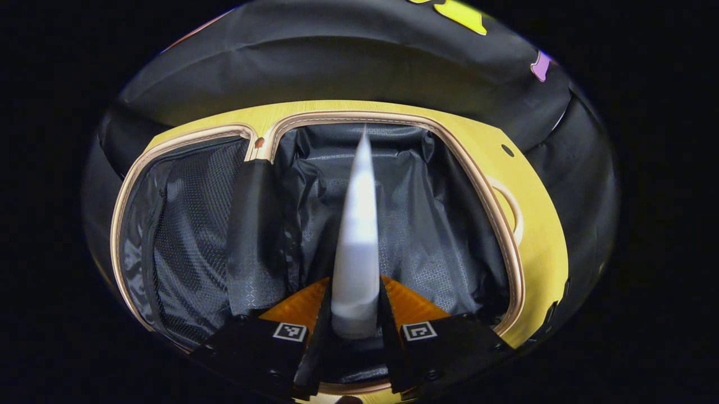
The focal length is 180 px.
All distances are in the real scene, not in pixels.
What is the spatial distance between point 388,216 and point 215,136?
0.751 ft

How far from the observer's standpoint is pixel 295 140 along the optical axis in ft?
0.60

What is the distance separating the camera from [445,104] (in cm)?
35.4

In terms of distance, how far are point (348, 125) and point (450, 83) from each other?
1.068ft

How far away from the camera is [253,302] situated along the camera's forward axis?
78 millimetres

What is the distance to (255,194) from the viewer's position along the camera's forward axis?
4.46 inches

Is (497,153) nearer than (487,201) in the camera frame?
No

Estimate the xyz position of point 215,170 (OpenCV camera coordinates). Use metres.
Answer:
(-0.145, -0.038, 0.134)

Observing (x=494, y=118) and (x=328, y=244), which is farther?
(x=494, y=118)

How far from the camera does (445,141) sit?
0.20m

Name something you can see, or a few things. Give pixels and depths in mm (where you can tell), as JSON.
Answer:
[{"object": "mesh pocket", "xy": [180, 224]}, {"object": "white tube", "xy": [357, 247]}, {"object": "open suitcase", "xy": [505, 247], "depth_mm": 120}, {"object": "yellow wooden table", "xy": [545, 241]}]

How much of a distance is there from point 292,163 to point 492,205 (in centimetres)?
22.5

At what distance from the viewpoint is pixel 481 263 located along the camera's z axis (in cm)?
14.4

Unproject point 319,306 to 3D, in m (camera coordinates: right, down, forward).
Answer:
(-0.023, 0.070, 0.089)

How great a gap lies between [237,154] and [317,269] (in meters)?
0.16

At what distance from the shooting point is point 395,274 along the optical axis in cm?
16.0

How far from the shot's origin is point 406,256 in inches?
6.74

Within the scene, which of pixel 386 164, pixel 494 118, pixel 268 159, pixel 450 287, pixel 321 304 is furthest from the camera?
pixel 494 118
